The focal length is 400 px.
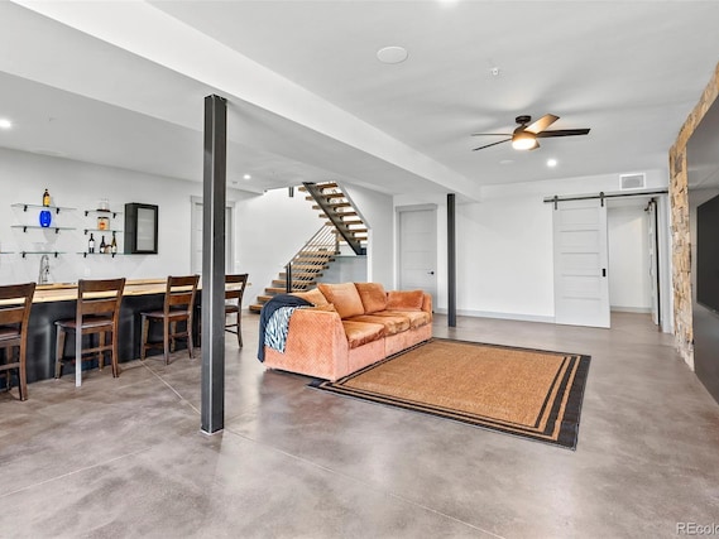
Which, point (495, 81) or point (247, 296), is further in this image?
point (247, 296)

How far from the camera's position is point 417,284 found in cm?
900

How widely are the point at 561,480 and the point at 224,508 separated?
1.78m

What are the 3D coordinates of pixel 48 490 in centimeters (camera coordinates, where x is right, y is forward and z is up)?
(-162, 205, -115)

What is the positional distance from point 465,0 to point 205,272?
2.40 metres

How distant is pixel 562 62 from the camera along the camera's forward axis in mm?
3102

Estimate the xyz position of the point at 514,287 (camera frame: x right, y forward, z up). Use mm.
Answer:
(3074, 7934, -350)

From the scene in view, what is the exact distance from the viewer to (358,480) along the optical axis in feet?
7.13

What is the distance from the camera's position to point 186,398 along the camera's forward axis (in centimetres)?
344

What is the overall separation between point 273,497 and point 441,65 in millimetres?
3158

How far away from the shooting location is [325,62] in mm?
3072

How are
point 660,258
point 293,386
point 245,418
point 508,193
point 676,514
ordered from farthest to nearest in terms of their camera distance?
point 508,193 > point 660,258 > point 293,386 > point 245,418 > point 676,514

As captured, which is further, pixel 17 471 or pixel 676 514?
pixel 17 471

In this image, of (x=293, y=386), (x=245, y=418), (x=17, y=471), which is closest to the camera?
(x=17, y=471)

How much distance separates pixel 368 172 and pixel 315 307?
2.20 metres

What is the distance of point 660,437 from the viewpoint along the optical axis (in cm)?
270

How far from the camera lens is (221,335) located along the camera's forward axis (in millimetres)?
2853

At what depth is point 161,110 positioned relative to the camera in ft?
10.5

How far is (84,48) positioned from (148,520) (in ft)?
8.34

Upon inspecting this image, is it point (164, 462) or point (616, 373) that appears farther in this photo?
point (616, 373)

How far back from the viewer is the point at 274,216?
913 cm

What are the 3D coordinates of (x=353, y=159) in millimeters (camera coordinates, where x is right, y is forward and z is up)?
(-79, 4812, 1329)

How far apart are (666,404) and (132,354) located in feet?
17.7
